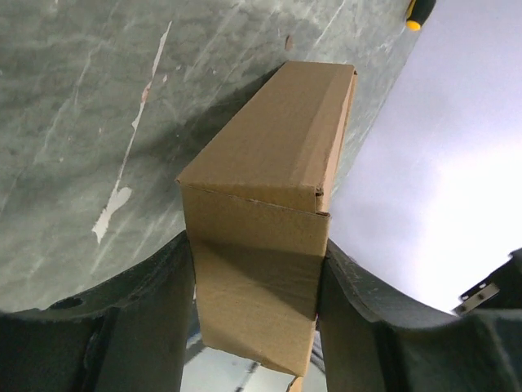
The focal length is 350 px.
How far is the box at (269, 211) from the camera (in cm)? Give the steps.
Actual size ≈ 5.0 cm
Edges: (182, 197), (329, 221)
Size in the image = √((329 - 182)² + (221 - 197)²) = 149 px
Depth = focal length × actual size / size in the image = 350 × 5.0 / 149 = 11.7 cm
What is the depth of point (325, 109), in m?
0.17
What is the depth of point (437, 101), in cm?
69.1
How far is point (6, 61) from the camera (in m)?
0.11
